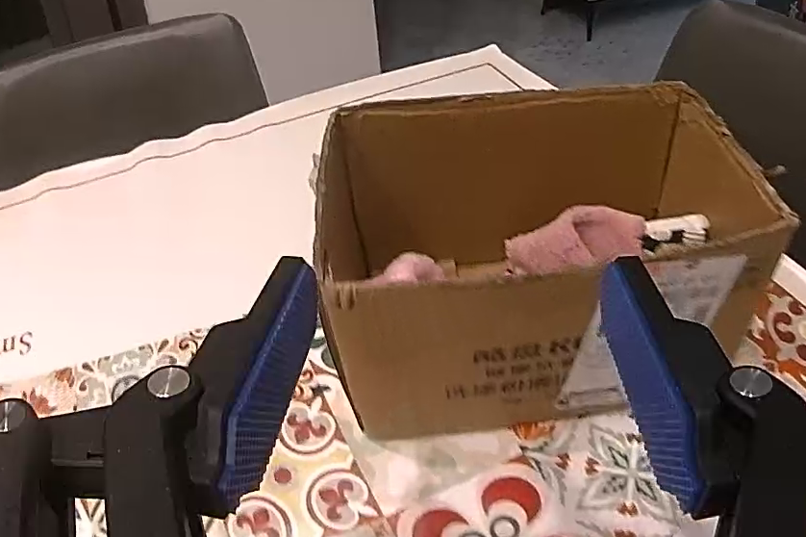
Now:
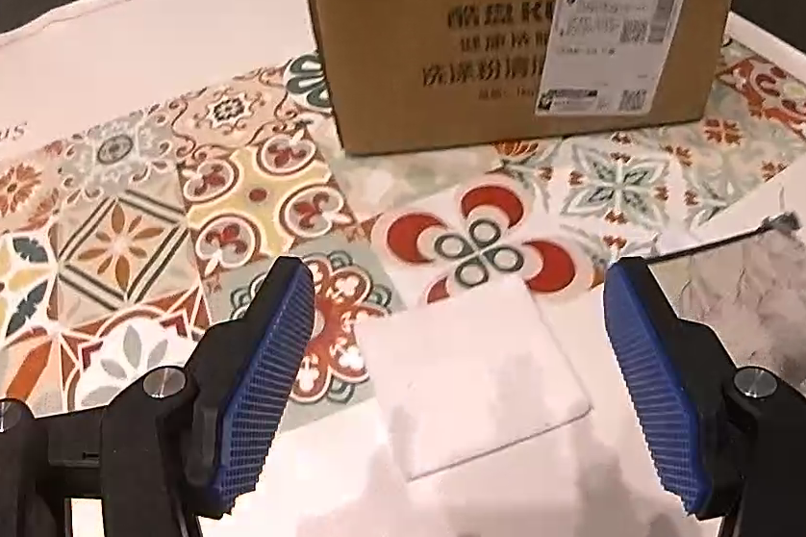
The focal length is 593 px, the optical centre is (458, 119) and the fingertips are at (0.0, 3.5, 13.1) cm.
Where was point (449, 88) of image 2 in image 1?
[472, 399]
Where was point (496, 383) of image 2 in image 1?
out of view
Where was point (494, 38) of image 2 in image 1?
[520, 367]
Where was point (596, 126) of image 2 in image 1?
[613, 406]
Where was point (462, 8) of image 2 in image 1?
[488, 350]
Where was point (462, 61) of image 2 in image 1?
[486, 383]
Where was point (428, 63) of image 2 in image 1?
[452, 384]
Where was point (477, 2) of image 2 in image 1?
[504, 345]
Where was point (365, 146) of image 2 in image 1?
[385, 431]
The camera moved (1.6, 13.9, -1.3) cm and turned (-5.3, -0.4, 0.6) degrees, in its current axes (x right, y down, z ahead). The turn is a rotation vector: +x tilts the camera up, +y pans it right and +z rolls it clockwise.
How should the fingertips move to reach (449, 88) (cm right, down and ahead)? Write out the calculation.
In image 1: (472, 399)
Lens distortion: too large to triangulate
Estimated depth ~ 31.9 cm
Right of the camera = (x - centre x) * depth / focal length = (449 - 458) * 31.9 / 593 = -0.5 cm
Down from the camera = (y - centre y) * depth / focal length = (88 - 119) * 31.9 / 593 = -1.7 cm
Offset = (right, down, depth) - fingertips = (-0.5, -1.7, 31.9) - (0.0, 3.5, 13.1) = (-0.5, -5.2, 18.8) cm
Between the fingers? no
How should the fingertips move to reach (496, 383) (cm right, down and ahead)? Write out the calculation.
In image 1: out of view, so can't triangulate
Estimated depth ~ 22.9 cm
Right of the camera ~ 1.5 cm
Down from the camera ~ 11.0 cm
Offset = (right, down, depth) - fingertips = (1.5, 11.0, 22.9) - (0.0, 3.5, 13.1) = (1.5, 7.5, 9.8) cm
Between the fingers? no
